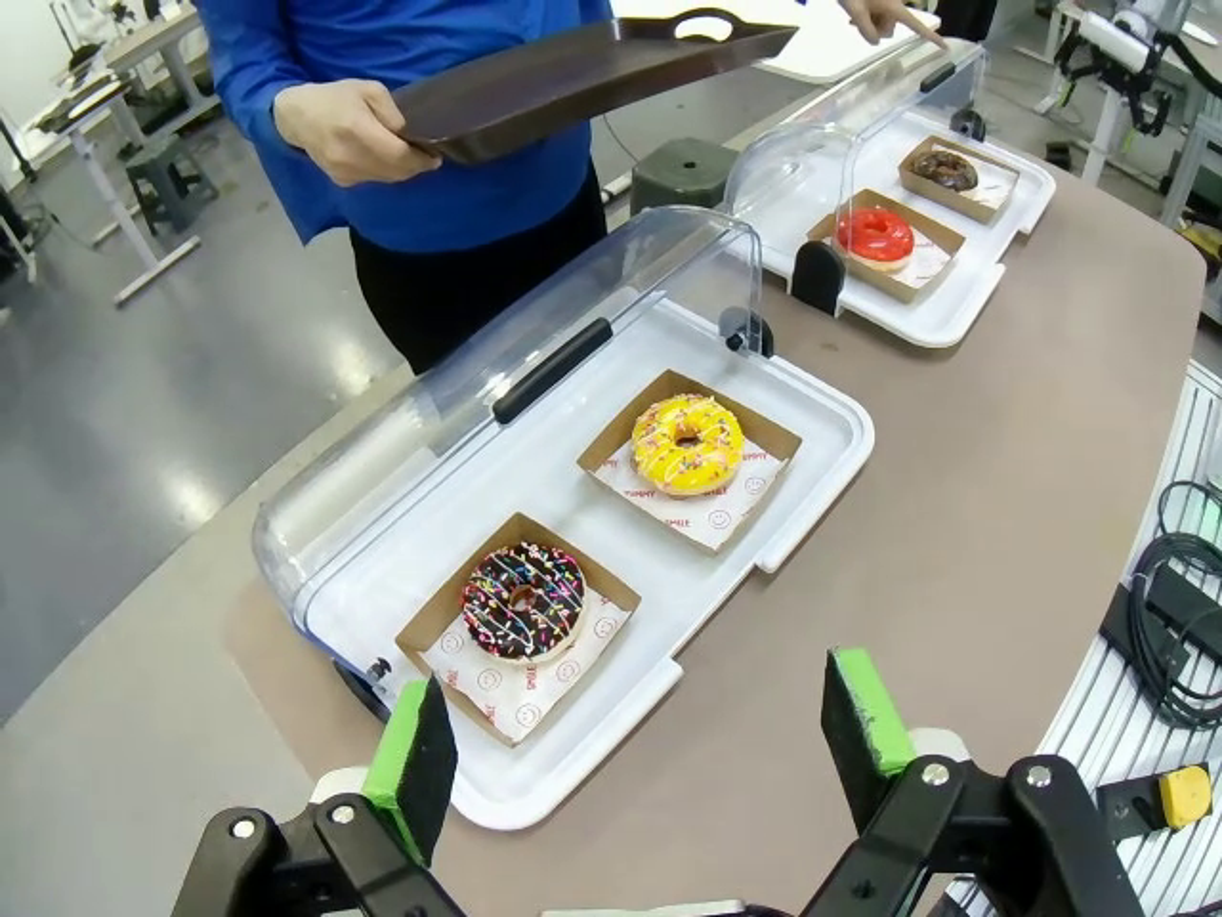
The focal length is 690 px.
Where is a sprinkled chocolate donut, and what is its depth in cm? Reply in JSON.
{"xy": [524, 597], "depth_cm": 49.7}
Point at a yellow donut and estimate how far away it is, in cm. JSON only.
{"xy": [684, 440], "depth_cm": 57.9}
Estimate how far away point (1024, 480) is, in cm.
54.7
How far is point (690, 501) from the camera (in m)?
0.556
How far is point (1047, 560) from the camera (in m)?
0.502
